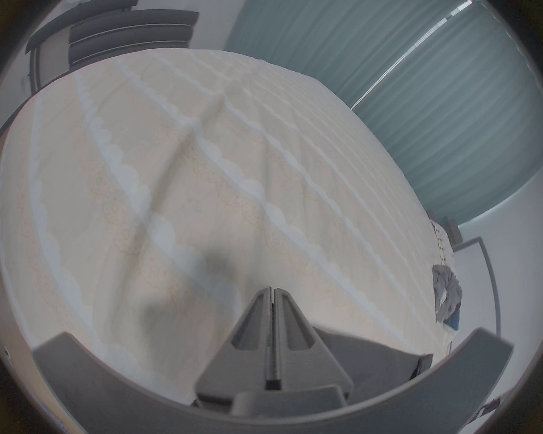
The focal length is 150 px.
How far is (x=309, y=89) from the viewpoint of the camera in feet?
1.511

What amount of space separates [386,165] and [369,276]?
0.604 metres

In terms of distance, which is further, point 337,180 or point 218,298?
point 337,180

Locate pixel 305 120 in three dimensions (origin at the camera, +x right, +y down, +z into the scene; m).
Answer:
(0.067, -0.192, 0.260)

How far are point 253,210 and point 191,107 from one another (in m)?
0.142

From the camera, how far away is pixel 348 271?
0.498ft

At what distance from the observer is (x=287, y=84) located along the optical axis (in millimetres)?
349

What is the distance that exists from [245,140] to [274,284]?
0.144 meters

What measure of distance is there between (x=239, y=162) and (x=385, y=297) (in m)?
0.265

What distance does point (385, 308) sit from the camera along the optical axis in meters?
0.161

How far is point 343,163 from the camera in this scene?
256 millimetres

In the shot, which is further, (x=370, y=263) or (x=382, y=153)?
(x=382, y=153)

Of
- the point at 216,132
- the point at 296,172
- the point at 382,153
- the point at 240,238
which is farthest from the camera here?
the point at 382,153

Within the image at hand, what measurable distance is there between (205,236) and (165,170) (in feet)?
0.197

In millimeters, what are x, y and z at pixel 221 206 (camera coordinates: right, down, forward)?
(-38, -8, 110)

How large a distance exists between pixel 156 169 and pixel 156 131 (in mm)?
46

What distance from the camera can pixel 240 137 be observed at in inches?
5.91

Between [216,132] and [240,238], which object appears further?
[216,132]

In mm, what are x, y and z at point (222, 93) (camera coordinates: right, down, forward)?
(-71, -178, 171)

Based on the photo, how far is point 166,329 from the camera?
63 millimetres

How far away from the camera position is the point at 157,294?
68 millimetres

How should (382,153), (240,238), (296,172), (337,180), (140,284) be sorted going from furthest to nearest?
(382,153), (337,180), (296,172), (240,238), (140,284)

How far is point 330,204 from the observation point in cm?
18.1
